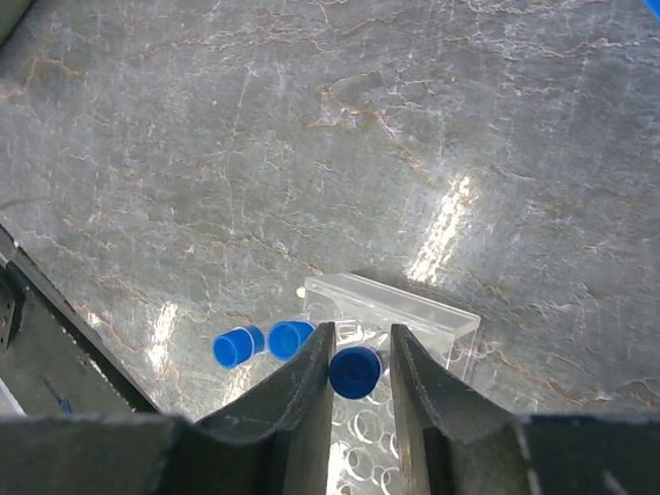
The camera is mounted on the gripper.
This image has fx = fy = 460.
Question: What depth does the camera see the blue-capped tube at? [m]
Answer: 0.136 m

